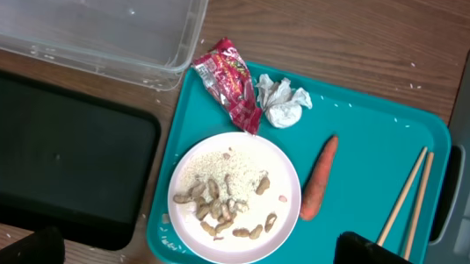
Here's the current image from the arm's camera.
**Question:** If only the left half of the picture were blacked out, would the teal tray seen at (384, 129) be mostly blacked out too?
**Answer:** no

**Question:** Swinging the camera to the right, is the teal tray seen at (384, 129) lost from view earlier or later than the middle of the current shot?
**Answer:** later

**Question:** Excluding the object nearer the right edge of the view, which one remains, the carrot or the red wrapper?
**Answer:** the red wrapper

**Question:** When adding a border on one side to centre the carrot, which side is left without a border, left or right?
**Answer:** left

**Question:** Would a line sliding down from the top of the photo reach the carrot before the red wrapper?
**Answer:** no

